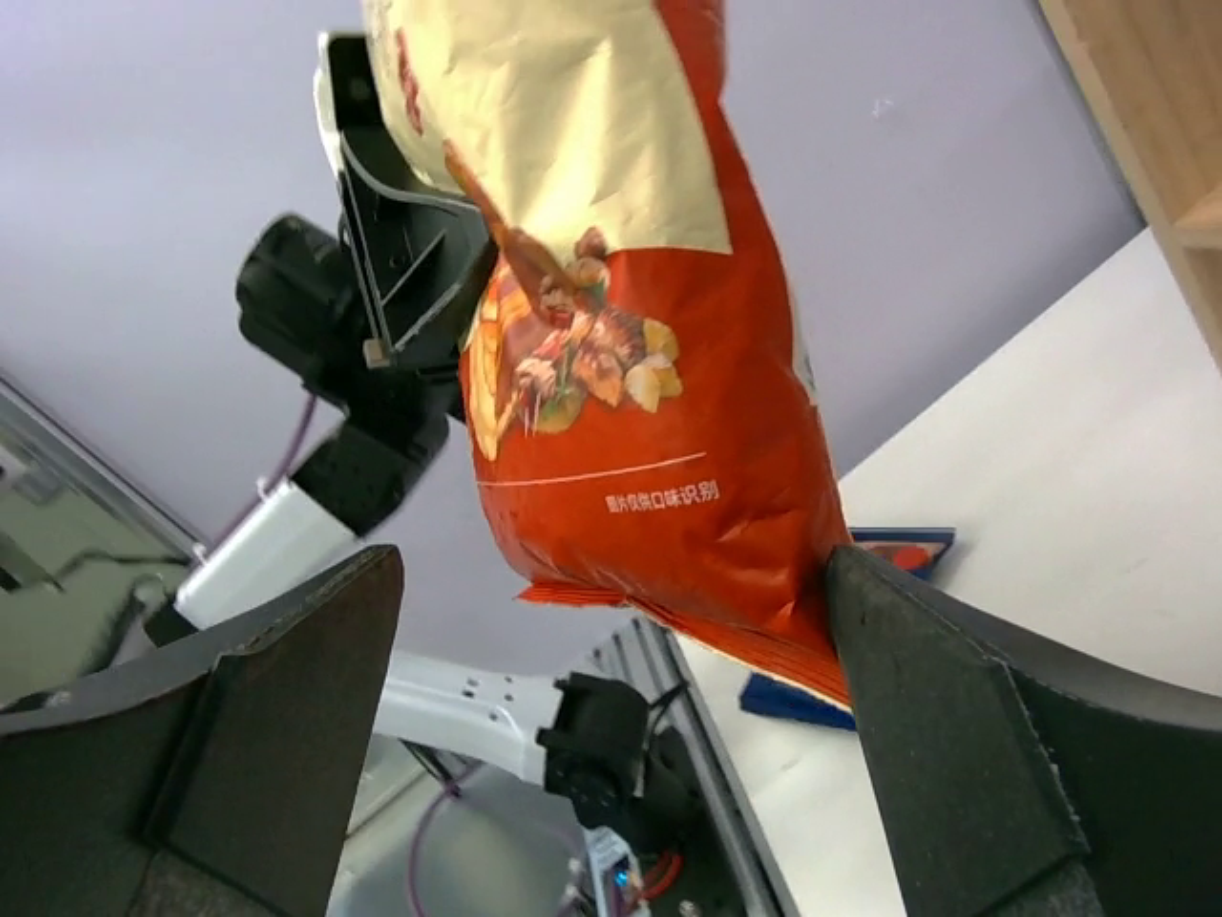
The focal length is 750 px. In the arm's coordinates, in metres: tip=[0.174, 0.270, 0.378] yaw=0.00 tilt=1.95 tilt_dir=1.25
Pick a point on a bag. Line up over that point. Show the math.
Bag: at (655, 476)
Where the gripper would land: (609, 564)
Offset right in the image ≈ 0.020 m
Offset up in the image ≈ -0.004 m
Image right, in the arm's axes = (cos(yaw), sin(yaw)) = (cos(0.00), sin(0.00)) = (1.000, 0.000)
Image up, in the arm's axes = (-sin(yaw), cos(yaw)) = (0.000, 1.000)
Move = offset right × image right + offset up × image up = 0.020 × (1.000, 0.000) + (-0.004) × (0.000, 1.000) = (0.020, -0.004) m
Goal = tip + move = (0.174, 0.270) + (0.020, -0.004) = (0.194, 0.266) m
Length of the move = √(0.020² + (-0.004)²) = 0.02040 m
Lined up to begin with (within 0.02 m)? 0.02040 ≥ 0.02, so no
